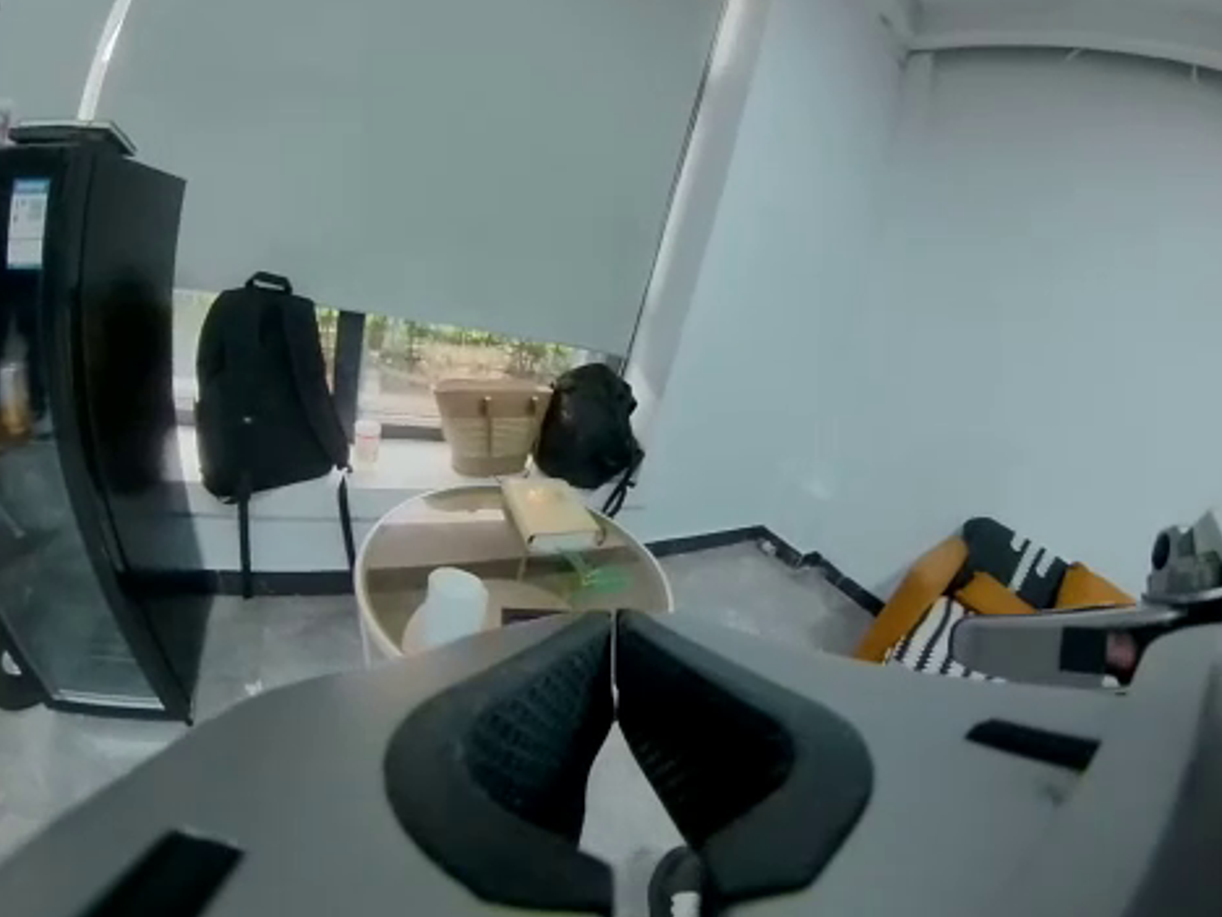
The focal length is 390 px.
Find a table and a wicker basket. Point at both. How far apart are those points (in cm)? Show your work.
Table: pixel (385, 542), depth ≈ 72.3 cm
Wicker basket: pixel (484, 421), depth ≈ 113.2 cm
Offset in the image plane ≈ 25.8 cm
Depth offset = 113.2 − 72.3 = 40.9 cm
Distance = √(offset in the image plane² + depth offset²) = √(25.8² + 40.9²) = 48.4 cm
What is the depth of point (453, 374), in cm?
133.7
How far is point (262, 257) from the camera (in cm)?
80.7
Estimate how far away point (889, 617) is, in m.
1.040
